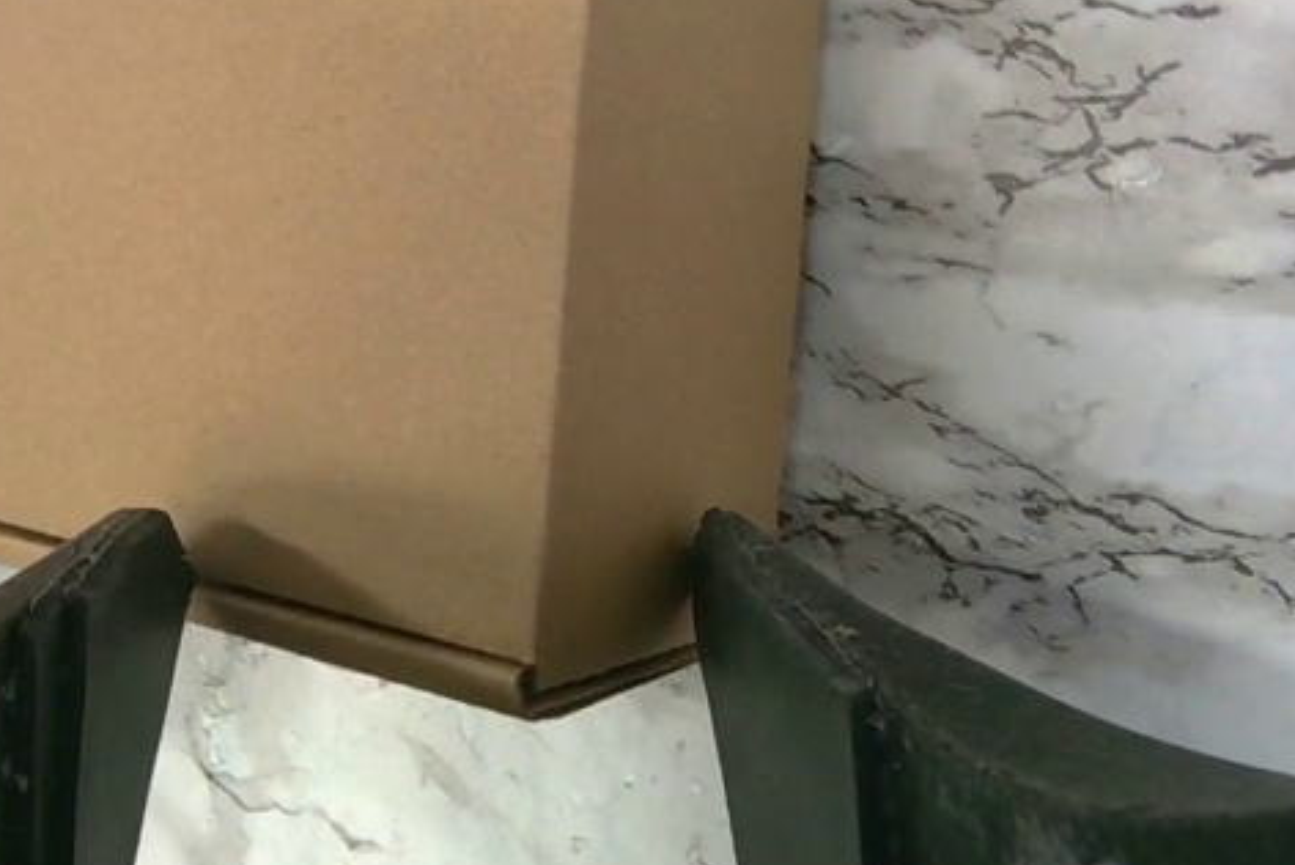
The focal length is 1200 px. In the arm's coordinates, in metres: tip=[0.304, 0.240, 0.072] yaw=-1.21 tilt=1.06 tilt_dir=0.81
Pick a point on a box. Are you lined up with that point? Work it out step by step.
Box: pixel (316, 6)
Going straight down, the gripper lands at: (431, 536)
Offset right in the picture ≈ -0.009 m
Offset up in the picture ≈ 0.066 m
Picture right, in the arm's axes = (cos(yaw), sin(yaw)) = (cos(-1.21), sin(-1.21)) = (0.353, -0.936)
Picture up, in the arm's axes = (-sin(yaw), cos(yaw)) = (0.936, 0.353)
Move = offset right × picture right + offset up × picture up = -0.009 × (0.353, -0.936) + 0.066 × (0.936, 0.353) = (0.059, 0.032) m
New position = tip + move = (0.304, 0.240) + (0.059, 0.032) = (0.363, 0.272) m
Length of the move = √(0.059² + 0.032²) = 0.067 m
Lined up (within 0.02 m)? 0.067 ≥ 0.02, so no
